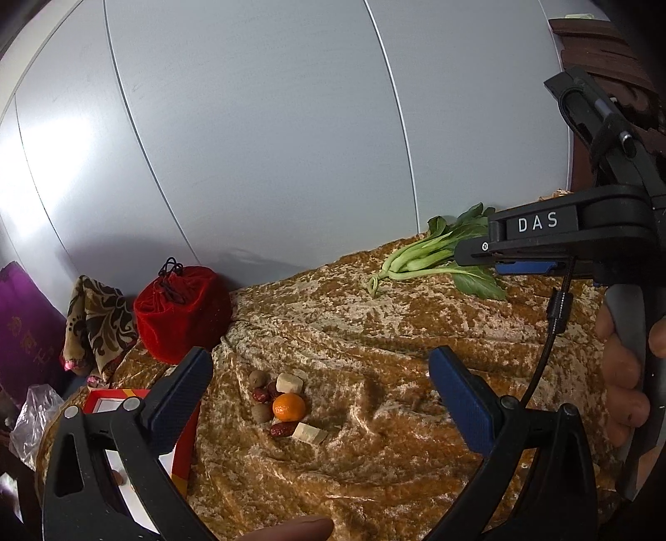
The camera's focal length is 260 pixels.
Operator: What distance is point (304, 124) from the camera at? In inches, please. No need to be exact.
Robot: Estimated at 12 in.
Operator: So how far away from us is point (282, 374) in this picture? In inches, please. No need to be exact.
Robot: 11 in.
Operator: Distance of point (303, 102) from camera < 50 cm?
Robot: yes
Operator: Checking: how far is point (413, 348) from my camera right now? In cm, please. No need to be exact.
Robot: About 26 cm from the camera.
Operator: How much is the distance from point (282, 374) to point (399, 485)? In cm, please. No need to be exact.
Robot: About 17 cm.
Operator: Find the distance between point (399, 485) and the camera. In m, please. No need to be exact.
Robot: I'd say 0.15 m.
